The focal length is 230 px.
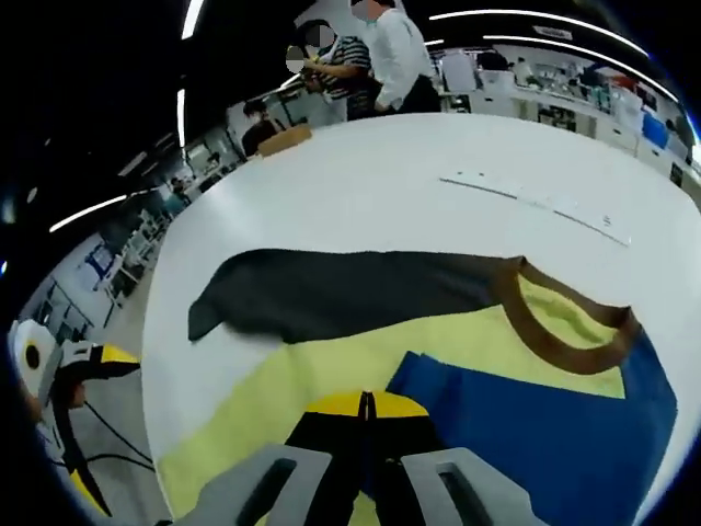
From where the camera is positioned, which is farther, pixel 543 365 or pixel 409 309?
pixel 409 309

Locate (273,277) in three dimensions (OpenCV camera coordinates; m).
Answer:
(-0.101, -0.005, 0.250)

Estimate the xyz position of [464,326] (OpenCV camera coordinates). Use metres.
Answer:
(0.073, 0.031, 0.152)

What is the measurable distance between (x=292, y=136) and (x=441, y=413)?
47.46 inches

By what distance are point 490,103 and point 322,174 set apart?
187.1 cm

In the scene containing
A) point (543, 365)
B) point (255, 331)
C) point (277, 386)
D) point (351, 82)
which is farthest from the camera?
point (351, 82)

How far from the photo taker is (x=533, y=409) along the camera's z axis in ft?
0.316

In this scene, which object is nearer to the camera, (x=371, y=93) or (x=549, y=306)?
(x=549, y=306)

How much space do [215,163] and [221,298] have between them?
5.636 metres

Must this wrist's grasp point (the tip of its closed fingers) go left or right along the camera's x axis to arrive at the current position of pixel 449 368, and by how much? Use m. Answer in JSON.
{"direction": "right", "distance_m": 0.045}

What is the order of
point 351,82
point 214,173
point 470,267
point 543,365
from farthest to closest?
1. point 214,173
2. point 351,82
3. point 470,267
4. point 543,365

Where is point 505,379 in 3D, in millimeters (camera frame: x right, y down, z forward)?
(90, 61, 117)

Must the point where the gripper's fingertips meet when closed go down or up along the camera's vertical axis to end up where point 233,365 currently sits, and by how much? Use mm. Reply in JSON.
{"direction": "down", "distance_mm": 27}

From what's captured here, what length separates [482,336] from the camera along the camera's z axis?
0.142 m

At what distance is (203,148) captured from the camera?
3.660 m

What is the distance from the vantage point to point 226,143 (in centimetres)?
390.4

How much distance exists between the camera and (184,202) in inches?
144.37

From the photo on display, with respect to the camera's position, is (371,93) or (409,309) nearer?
(409,309)

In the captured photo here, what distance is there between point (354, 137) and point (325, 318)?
2.362 ft

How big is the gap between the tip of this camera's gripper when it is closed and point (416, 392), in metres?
0.027

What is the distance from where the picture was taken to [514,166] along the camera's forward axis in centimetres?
29.1

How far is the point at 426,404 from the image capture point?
0.409 feet

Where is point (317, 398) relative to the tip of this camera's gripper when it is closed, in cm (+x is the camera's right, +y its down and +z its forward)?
(-4.3, 2.5, 1.8)

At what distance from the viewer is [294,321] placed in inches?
7.57

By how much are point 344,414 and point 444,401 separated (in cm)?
7.6

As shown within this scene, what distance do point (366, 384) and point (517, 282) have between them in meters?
0.139

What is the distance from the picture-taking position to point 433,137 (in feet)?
1.550
